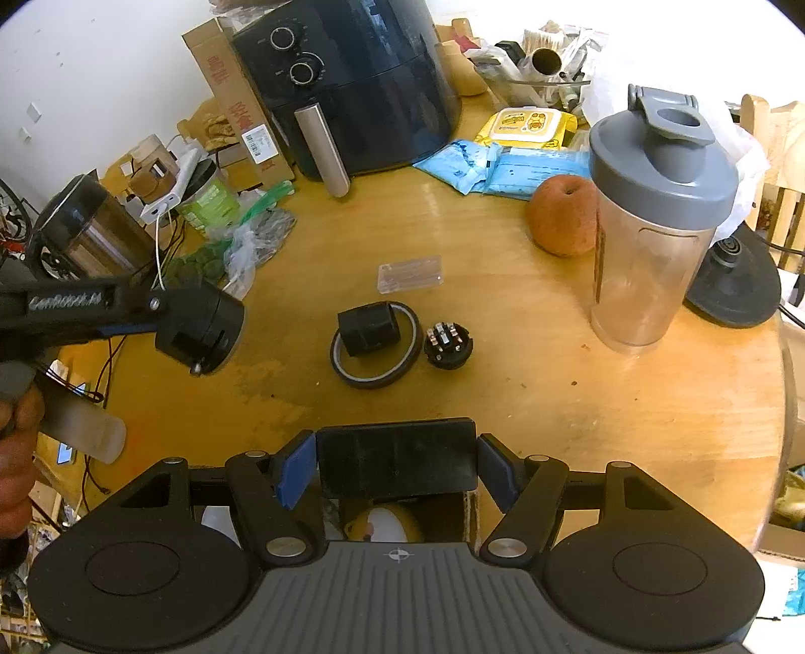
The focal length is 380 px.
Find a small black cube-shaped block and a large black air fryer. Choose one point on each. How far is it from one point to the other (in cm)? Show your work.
Small black cube-shaped block: at (367, 328), depth ≈ 32.1 cm
Large black air fryer: at (350, 78), depth ≈ 36.9 cm
Difference across the image ≈ 31.3 cm
Depth difference = 36.9 - 32.1 = 4.8 cm
Total distance = √(difference across the image² + depth difference²) = √(31.3² + 4.8²) = 31.7 cm
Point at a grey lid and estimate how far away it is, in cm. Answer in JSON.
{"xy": [658, 160], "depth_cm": 12.7}
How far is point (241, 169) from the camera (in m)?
0.71
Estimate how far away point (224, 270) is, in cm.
50.0
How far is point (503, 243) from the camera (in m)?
0.37
